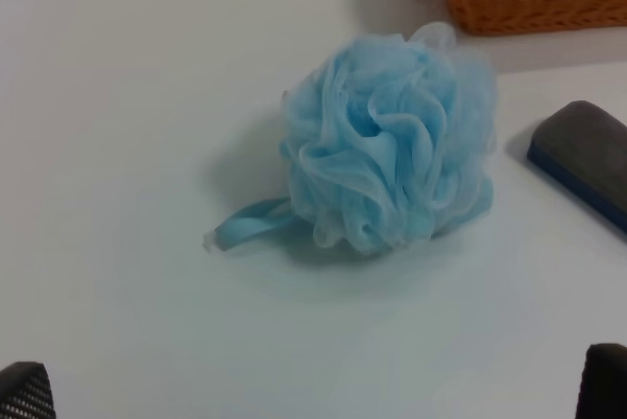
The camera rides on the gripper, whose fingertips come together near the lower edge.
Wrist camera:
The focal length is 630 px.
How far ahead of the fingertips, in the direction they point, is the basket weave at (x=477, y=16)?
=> The basket weave at (x=477, y=16) is 425 mm ahead.
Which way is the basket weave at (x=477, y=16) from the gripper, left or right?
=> Right, that's it.
